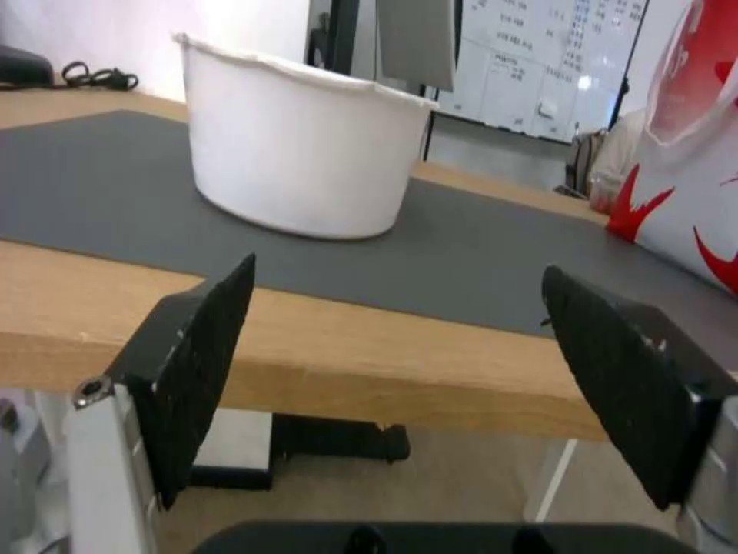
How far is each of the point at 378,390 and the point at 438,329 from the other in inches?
2.40

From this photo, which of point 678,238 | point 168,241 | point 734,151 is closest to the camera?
point 168,241

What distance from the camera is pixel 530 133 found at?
2.879m

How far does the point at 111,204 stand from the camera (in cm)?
26.9

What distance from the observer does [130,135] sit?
0.427 meters

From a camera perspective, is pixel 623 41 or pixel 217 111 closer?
pixel 217 111

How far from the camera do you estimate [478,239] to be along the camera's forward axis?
0.406m

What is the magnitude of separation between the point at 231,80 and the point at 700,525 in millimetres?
271

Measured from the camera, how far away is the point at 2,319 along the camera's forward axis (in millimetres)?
161

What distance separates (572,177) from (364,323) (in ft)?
7.458

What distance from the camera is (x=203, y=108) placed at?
0.269 metres

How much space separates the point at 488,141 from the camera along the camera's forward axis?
304.9 centimetres

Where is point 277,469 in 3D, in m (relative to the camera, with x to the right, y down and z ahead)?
(-0.279, 0.437, 1.135)

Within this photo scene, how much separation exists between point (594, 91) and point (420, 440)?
2.638 meters

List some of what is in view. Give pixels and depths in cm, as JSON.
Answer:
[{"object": "bowl", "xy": [300, 148], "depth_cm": 25.8}]

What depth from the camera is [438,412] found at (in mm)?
203

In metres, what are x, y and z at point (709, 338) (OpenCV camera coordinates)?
(0.291, 0.038, 0.314)

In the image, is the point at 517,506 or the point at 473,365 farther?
the point at 517,506
